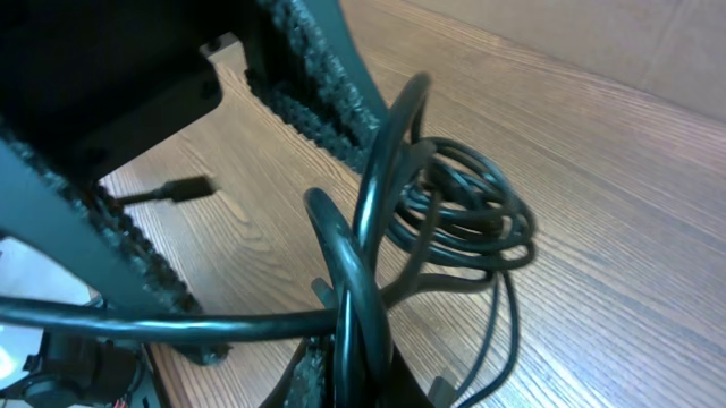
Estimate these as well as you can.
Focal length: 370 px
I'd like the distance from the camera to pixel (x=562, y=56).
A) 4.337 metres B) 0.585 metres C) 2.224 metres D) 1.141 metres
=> B
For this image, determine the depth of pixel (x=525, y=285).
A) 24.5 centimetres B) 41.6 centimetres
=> B
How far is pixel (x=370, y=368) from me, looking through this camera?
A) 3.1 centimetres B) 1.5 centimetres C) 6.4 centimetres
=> C
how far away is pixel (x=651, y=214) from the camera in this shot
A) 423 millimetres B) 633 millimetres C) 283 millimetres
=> A
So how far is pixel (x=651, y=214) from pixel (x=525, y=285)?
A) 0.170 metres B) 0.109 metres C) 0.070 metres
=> A
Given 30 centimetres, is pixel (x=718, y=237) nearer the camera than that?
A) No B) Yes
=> A
